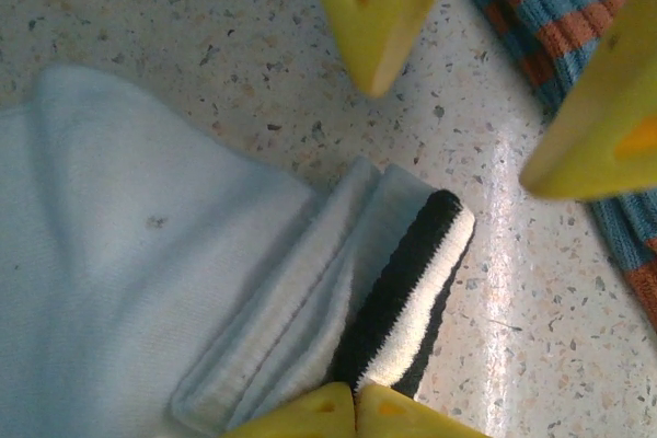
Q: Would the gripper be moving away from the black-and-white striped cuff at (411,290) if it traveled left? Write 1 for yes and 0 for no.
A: 1
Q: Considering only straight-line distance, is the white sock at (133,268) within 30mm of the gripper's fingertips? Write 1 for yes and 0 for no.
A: 0
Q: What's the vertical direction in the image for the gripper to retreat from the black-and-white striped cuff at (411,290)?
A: down
